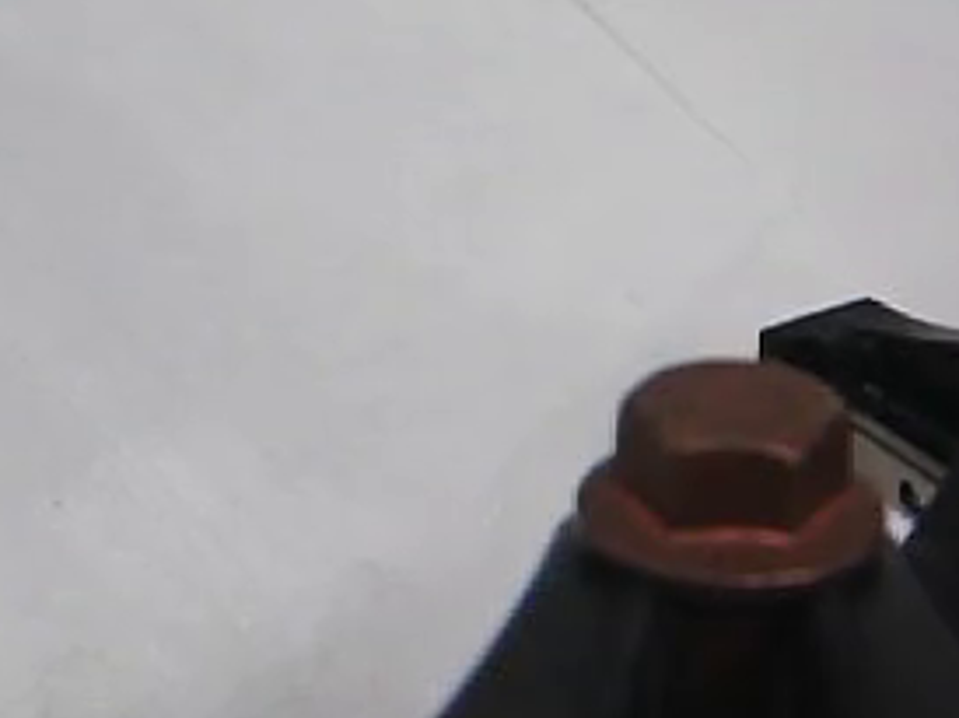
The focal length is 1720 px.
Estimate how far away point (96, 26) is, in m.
0.619
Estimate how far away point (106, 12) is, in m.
0.627
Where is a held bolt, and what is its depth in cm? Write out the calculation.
Pixel: (736, 464)
Edges: (593, 474), (859, 474)
Span in pixels = 859 − 593 = 266 px
True span ≈ 1.7 cm
Depth = focal length × true span / span in pixels = 1720 × 1.7 / 266 = 11.0 cm
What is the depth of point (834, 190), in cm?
79.0
